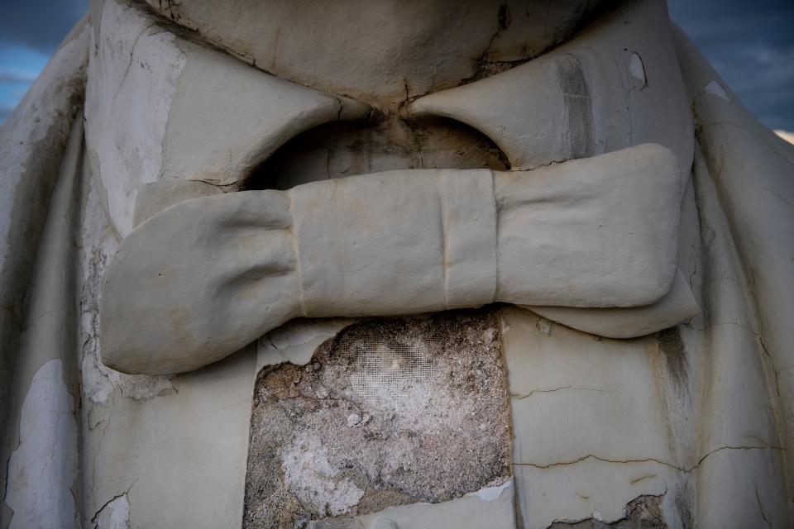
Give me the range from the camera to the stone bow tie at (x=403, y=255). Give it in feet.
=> About 8.0 ft
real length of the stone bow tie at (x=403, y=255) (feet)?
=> About 4.8 ft
